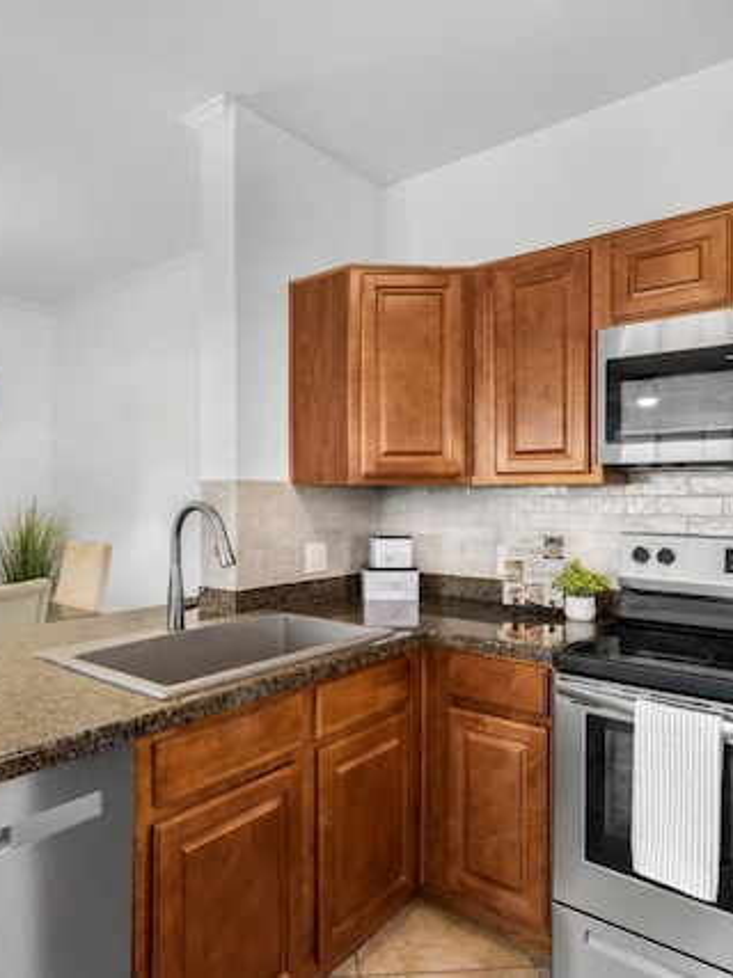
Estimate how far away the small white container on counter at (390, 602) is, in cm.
241.6
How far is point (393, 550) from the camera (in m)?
2.465
